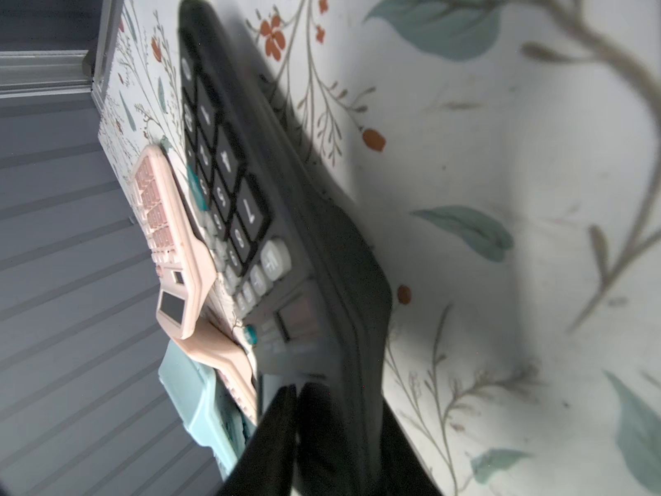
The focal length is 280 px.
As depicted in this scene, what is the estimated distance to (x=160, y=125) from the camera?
0.683 feet

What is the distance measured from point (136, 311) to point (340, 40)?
20.06 inches

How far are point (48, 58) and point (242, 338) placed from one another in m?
0.397

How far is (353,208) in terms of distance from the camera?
0.325 feet

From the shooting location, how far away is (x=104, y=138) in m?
0.374

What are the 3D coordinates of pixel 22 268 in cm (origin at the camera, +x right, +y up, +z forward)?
(-40.3, -2.5, 36.5)

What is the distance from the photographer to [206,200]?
0.421ft

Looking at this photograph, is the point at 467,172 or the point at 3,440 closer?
the point at 467,172

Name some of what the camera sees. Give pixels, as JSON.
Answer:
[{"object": "calculator", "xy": [238, 193]}]

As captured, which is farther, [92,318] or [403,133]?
[92,318]

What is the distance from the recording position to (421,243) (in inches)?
3.37

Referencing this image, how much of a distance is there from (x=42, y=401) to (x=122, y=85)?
1.361ft

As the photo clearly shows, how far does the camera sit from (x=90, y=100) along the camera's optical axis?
1.310 feet

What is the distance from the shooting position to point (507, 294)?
0.241 ft

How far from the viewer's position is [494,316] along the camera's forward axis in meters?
0.078

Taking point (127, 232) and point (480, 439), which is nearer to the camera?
point (480, 439)

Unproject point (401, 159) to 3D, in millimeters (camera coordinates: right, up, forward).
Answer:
(20, 24, 79)

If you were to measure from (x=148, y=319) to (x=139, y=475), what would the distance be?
0.242 m
